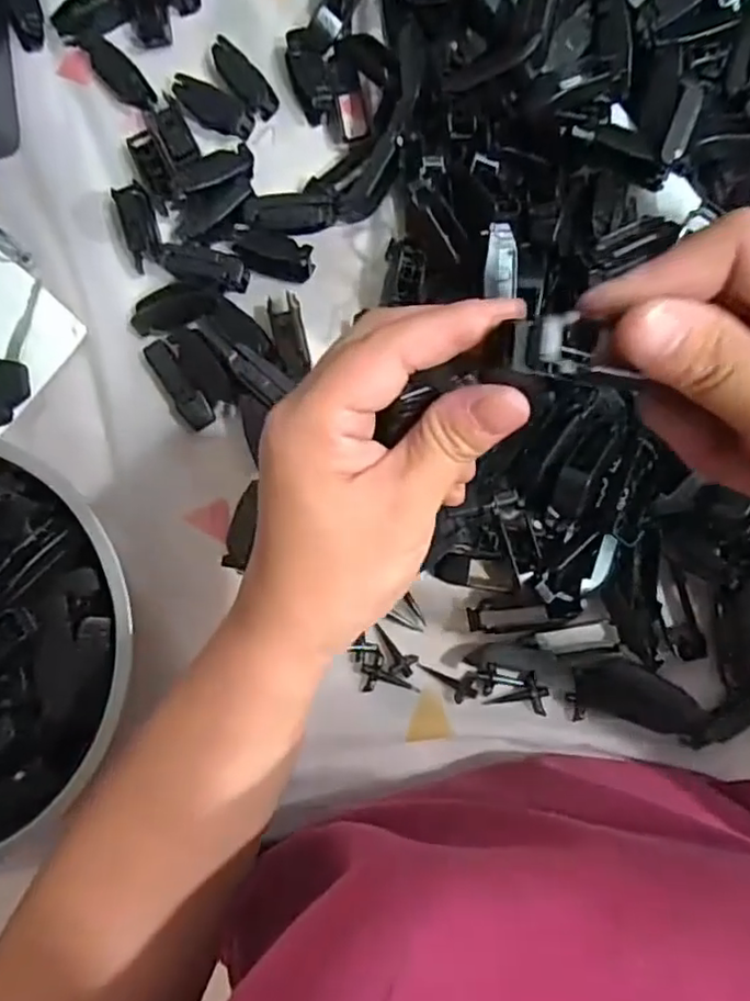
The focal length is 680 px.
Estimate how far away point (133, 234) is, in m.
0.381
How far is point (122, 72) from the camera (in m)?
0.387
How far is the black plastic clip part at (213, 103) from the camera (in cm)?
38.8
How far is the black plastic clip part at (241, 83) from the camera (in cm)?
38.6
